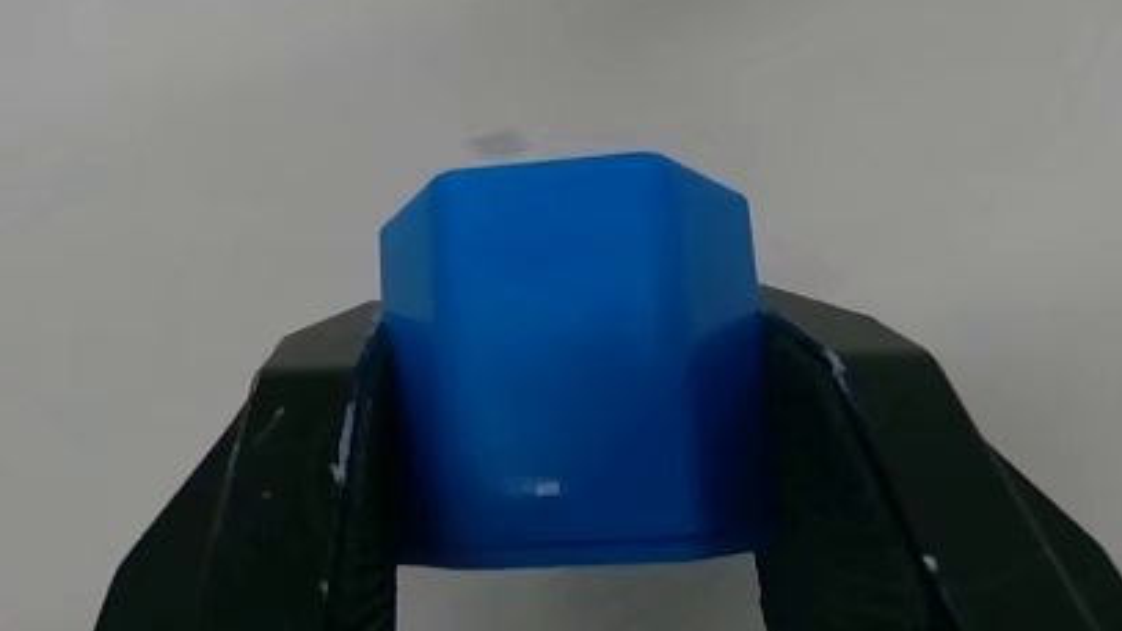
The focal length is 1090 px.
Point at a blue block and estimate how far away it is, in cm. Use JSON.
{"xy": [566, 298], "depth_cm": 7.8}
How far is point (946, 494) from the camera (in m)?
0.064
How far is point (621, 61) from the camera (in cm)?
14.1
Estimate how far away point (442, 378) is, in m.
0.079
